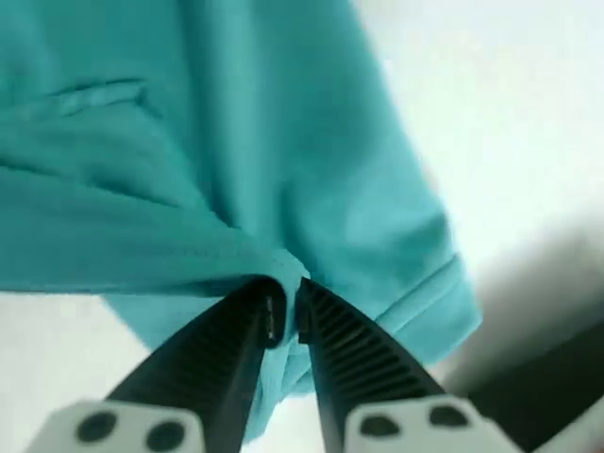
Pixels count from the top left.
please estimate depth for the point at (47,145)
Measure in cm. 13.5
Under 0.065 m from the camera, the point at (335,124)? No
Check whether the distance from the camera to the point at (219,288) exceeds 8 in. No
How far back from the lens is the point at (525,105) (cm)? 16.6
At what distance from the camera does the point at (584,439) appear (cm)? 15.5
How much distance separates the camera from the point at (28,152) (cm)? 13.4
